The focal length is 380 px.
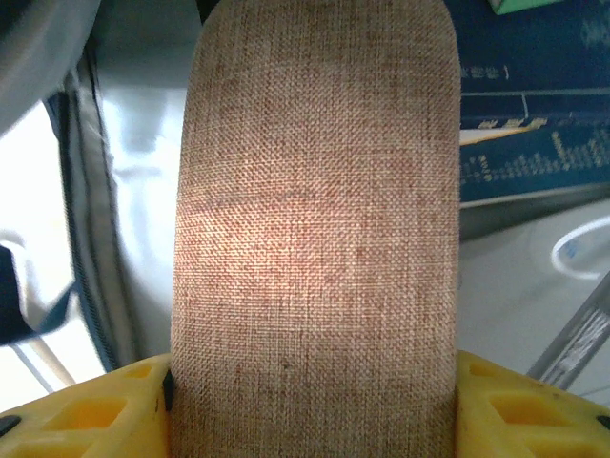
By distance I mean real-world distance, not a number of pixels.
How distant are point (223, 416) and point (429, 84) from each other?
0.075 metres

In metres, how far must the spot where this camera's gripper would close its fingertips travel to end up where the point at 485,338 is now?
0.131

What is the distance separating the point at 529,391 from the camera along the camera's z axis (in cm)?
7.1

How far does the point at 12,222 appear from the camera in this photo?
200 millimetres

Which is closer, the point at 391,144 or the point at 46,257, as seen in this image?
the point at 391,144

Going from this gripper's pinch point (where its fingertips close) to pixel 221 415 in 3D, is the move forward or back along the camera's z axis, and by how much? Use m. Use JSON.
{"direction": "back", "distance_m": 0.022}

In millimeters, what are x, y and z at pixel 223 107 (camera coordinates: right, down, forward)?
(-17, -26, 76)

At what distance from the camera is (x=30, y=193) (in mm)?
202

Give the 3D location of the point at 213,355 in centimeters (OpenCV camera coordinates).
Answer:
(-1.8, 2.4, 7.2)

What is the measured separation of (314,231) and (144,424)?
0.150 feet

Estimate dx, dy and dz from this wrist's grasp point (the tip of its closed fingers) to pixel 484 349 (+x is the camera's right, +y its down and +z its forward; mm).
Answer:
(89, 23, 93)

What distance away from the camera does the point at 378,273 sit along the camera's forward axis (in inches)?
2.72

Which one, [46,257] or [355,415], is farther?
[46,257]

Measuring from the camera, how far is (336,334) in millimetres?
70

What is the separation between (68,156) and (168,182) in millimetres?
59

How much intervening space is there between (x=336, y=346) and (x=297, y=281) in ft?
0.046

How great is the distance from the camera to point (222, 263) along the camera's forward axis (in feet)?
0.241

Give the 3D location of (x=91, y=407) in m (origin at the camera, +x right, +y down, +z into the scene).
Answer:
(-0.041, 0.033, 0.070)

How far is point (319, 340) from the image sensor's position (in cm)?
7.0

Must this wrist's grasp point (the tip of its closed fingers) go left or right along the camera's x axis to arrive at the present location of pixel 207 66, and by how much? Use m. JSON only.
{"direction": "left", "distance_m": 0.021}

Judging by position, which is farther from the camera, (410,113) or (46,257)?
(46,257)

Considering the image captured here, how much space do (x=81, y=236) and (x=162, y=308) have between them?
0.194 feet

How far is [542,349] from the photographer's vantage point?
0.611ft

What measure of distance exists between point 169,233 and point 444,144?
161mm

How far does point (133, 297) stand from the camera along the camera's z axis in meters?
0.193
